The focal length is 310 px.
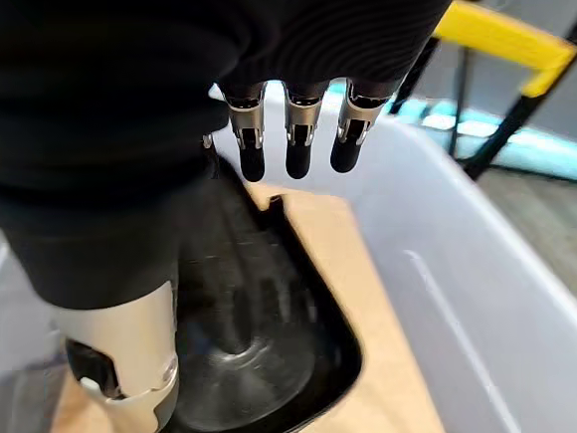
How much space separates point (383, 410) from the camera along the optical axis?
230 mm

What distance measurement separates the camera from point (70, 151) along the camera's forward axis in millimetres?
48

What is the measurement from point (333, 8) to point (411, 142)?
1.025ft

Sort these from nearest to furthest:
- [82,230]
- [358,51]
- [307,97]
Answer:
[82,230] → [358,51] → [307,97]

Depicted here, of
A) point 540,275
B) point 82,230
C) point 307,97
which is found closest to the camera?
point 82,230

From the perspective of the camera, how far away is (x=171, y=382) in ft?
0.292

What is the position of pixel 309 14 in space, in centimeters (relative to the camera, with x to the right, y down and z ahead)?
(0.4, -4.1, 6.5)

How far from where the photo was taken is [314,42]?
7.3cm

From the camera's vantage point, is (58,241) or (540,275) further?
(540,275)

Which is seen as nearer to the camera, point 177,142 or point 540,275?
point 177,142

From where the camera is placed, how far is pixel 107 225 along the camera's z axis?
56 mm

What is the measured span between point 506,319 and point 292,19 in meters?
0.280

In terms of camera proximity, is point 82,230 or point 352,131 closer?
point 82,230

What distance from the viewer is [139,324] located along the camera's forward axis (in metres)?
0.073

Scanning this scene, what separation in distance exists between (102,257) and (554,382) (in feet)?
0.951

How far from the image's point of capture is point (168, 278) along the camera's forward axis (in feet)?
0.240

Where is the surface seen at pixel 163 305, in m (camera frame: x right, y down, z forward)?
(-0.030, 0.022, 0.075)

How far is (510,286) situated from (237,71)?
269mm

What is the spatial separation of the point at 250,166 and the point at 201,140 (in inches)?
4.38

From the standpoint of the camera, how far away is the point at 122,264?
0.205 feet

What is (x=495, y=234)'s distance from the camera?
265 mm

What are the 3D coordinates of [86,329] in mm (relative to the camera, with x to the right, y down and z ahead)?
(-45, 25, 69)

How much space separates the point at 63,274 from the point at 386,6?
0.275 ft
